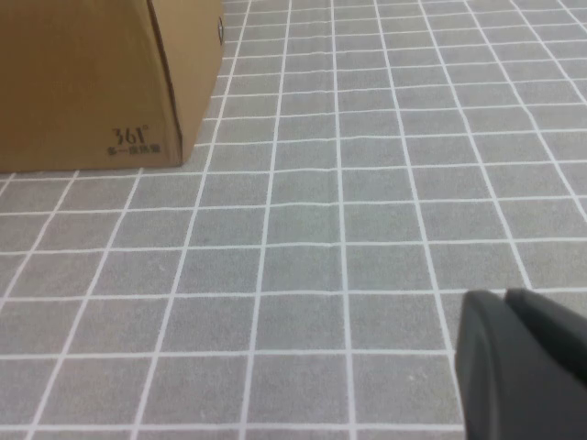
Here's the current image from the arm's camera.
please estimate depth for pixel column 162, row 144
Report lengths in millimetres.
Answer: around 395 millimetres
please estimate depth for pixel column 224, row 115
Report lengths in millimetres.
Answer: around 461 millimetres
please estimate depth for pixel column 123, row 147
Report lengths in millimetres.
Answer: around 397 millimetres
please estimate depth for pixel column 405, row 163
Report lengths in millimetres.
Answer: around 391 millimetres
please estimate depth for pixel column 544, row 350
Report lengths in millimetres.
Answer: around 91 millimetres
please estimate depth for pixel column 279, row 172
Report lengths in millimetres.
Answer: around 392 millimetres
